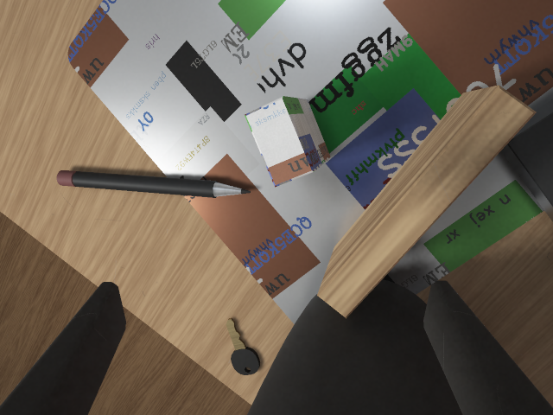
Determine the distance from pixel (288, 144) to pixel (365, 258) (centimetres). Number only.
5.5
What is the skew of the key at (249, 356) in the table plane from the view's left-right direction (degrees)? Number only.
71
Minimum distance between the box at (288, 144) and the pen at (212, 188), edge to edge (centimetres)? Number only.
3.0
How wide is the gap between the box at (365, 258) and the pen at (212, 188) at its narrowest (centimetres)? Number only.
5.6
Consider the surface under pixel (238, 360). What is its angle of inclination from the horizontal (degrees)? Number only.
0
